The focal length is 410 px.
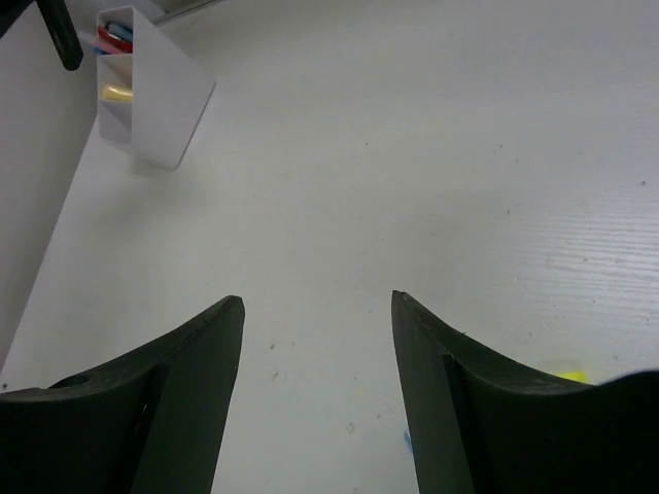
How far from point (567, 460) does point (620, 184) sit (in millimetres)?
300

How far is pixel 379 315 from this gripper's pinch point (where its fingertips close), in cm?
20.3

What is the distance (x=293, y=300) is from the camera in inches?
15.50

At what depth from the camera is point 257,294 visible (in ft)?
1.373

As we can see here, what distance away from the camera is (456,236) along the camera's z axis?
0.329m

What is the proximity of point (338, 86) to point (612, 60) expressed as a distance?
251 mm

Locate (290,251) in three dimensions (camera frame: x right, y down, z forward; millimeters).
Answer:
(-41, 2, 412)

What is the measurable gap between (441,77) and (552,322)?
9.46 inches

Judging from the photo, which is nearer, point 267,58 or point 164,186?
point 267,58

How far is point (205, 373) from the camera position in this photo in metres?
0.104

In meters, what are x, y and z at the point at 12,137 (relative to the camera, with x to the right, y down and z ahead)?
(-0.546, -0.193, 0.689)

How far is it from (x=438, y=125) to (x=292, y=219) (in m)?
0.169

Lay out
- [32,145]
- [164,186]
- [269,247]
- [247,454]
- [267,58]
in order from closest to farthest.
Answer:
1. [247,454]
2. [269,247]
3. [267,58]
4. [164,186]
5. [32,145]

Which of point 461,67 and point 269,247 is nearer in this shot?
point 461,67

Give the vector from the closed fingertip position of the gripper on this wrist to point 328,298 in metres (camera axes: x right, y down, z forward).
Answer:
(0.003, 0.026, 0.225)

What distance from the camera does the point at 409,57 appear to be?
15.99 inches

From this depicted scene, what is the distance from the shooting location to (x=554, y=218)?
29.5 cm

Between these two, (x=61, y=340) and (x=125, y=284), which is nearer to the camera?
(x=125, y=284)

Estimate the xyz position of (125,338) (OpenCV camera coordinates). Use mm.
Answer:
(-260, 111, 509)

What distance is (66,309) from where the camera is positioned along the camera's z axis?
600 mm

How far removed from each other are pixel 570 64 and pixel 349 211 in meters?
0.218

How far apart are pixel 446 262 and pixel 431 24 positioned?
0.249 meters

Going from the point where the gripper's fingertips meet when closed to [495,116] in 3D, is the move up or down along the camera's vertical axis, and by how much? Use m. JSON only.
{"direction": "up", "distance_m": 0.132}

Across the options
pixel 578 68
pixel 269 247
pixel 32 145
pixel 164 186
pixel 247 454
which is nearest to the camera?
pixel 578 68

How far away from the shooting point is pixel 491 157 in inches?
13.09

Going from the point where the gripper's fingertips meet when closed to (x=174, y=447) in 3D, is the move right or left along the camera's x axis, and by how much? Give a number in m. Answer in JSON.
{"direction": "left", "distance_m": 0.027}

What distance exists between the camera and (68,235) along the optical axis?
0.664 metres
